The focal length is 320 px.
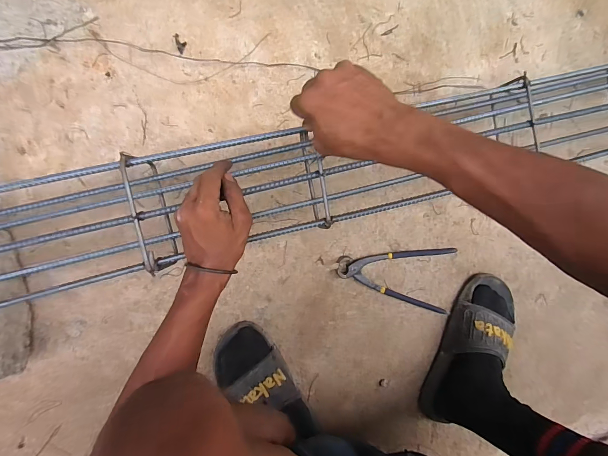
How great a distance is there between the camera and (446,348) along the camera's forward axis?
0.564 meters

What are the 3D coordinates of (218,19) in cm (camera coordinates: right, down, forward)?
(-13.4, -32.7, 50.3)

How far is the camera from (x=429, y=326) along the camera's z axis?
57.6 centimetres

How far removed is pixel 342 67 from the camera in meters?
0.283

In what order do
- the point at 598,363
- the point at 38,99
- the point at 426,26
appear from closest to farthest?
the point at 38,99 → the point at 426,26 → the point at 598,363

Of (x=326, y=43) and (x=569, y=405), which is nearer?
(x=326, y=43)

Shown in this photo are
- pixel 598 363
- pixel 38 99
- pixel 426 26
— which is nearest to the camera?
pixel 38 99

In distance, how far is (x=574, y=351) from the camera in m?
0.626

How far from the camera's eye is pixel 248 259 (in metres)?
0.524

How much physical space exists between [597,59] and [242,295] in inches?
30.07

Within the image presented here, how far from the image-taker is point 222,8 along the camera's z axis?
1.648 ft

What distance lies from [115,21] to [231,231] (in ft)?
1.315

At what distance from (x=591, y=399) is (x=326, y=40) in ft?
2.707

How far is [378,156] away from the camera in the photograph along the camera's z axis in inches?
10.97

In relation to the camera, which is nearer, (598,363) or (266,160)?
(266,160)

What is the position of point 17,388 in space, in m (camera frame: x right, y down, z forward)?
(-0.440, 0.247, 0.494)

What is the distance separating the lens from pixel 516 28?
22.41 inches

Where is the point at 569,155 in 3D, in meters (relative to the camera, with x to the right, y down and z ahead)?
(0.483, -0.132, 0.587)

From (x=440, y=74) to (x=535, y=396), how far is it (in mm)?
618

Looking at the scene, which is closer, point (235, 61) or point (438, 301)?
point (235, 61)

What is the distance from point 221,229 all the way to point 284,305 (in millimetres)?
241

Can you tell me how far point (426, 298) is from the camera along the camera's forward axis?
57.5 centimetres

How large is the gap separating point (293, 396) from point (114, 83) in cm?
55.1
